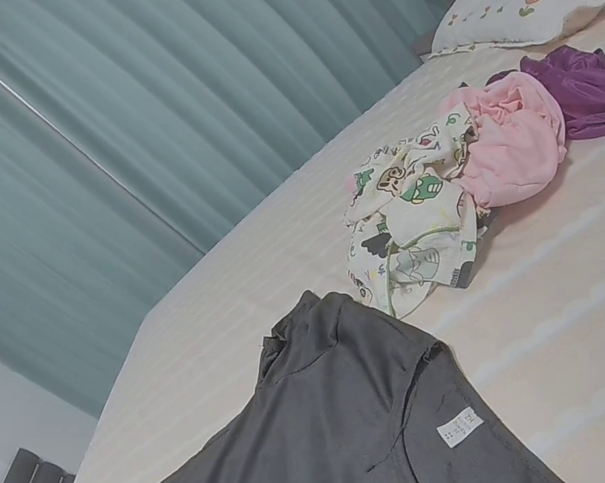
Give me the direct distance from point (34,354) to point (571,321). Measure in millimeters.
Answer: roughly 2693 millimeters
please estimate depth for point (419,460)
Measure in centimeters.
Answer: About 22.4 centimeters from the camera.
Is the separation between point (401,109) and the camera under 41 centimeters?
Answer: No.
